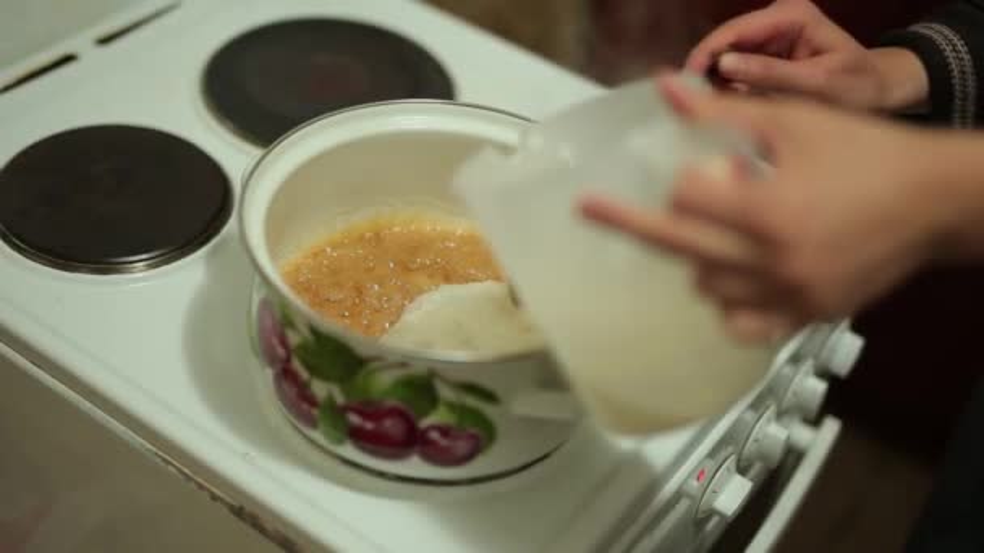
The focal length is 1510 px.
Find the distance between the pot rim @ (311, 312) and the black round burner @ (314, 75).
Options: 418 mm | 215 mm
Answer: 418 mm
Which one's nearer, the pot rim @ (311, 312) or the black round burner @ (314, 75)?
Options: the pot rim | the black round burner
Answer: the pot rim
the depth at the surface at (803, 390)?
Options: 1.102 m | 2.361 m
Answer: 1.102 m
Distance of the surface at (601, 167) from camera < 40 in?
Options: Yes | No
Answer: Yes
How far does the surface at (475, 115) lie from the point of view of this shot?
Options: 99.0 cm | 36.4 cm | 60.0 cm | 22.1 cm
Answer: 99.0 cm
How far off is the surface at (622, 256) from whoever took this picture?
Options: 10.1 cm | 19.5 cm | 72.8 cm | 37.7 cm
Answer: 72.8 cm
